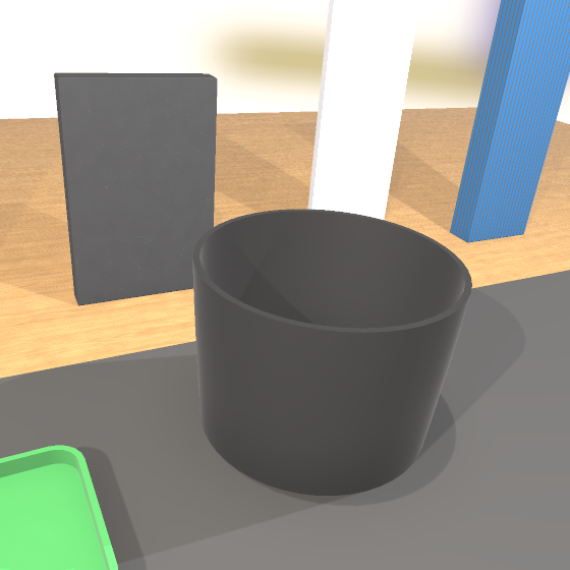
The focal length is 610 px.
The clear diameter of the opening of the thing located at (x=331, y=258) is 5.0 in.
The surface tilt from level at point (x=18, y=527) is 0°.
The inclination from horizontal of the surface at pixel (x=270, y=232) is 88°.
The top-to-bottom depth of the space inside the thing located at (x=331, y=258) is 3.5 in.
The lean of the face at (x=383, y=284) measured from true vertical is 3°.
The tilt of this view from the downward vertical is 62°.
